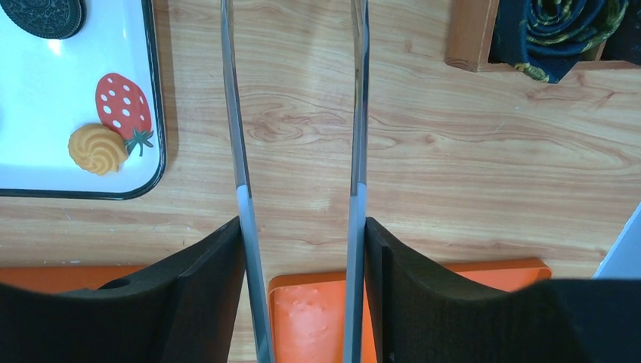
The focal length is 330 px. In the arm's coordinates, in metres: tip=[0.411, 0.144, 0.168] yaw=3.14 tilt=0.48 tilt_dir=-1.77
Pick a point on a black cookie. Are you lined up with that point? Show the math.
Black cookie: at (47, 18)
Going straight down, the gripper lands at: (294, 137)
Error right in the image ~ -0.163 m
Error up in the image ~ 0.091 m
Image right, in the arm's axes = (cos(yaw), sin(yaw)) = (cos(3.14), sin(3.14)) = (-1.000, 0.002)
Image up, in the arm's axes = (-sin(yaw), cos(yaw)) = (-0.002, -1.000)
Move = error right * image right + error up * image up = -0.163 * (-1.000, 0.002) + 0.091 * (-0.002, -1.000) = (0.163, -0.091) m
New position = tip + move = (0.411, 0.144) + (0.163, -0.091) = (0.574, 0.053) m
Length of the move = sqrt(0.163**2 + (-0.091)**2) = 0.187 m
Lined up (within 0.02 m)? 0.187 >= 0.02, so no
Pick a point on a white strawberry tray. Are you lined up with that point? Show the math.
White strawberry tray: at (78, 81)
Going straight down, the gripper lands at: (294, 137)
Error right in the image ~ -0.159 m
Error up in the image ~ 0.050 m
Image right, in the arm's axes = (cos(yaw), sin(yaw)) = (cos(3.14), sin(3.14)) = (-1.000, 0.002)
Image up, in the arm's axes = (-sin(yaw), cos(yaw)) = (-0.002, -1.000)
Move = error right * image right + error up * image up = -0.159 * (-1.000, 0.002) + 0.050 * (-0.002, -1.000) = (0.159, -0.050) m
New position = tip + move = (0.411, 0.144) + (0.159, -0.050) = (0.570, 0.094) m
Length of the move = sqrt(0.159**2 + (-0.050)**2) = 0.167 m
Lined up (within 0.02 m)? 0.167 >= 0.02, so no
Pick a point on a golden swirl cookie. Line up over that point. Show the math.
Golden swirl cookie: at (97, 145)
Going straight down, the gripper lands at: (294, 137)
Error right in the image ~ -0.153 m
Error up in the image ~ 0.003 m
Image right, in the arm's axes = (cos(yaw), sin(yaw)) = (cos(3.14), sin(3.14)) = (-1.000, 0.002)
Image up, in the arm's axes = (-sin(yaw), cos(yaw)) = (-0.002, -1.000)
Move = error right * image right + error up * image up = -0.153 * (-1.000, 0.002) + 0.003 * (-0.002, -1.000) = (0.153, -0.003) m
New position = tip + move = (0.411, 0.144) + (0.153, -0.003) = (0.564, 0.141) m
Length of the move = sqrt(0.153**2 + (-0.003)**2) = 0.153 m
Lined up before the move (within 0.02 m)? 0.153 >= 0.02, so no
